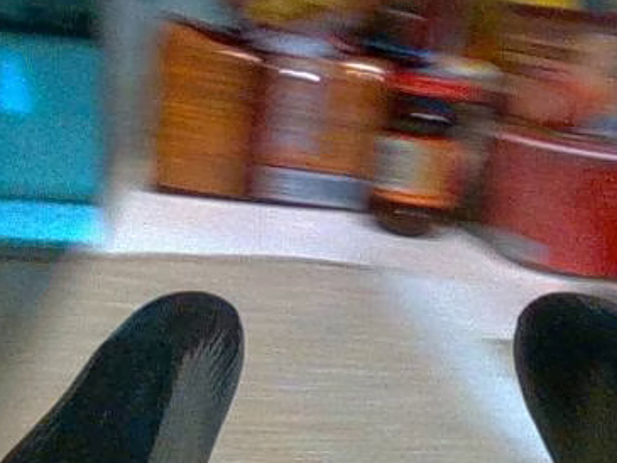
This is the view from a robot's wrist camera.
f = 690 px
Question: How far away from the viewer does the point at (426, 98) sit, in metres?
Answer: Maybe 0.465 m.

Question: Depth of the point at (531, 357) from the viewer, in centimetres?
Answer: The camera is 9.9 cm from the point at (531, 357).

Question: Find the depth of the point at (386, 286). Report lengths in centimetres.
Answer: 36.6 cm from the camera.

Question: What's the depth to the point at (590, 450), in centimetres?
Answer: Approximately 8.0 cm.

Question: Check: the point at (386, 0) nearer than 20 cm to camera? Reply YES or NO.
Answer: NO

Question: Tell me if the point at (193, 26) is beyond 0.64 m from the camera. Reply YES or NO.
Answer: NO

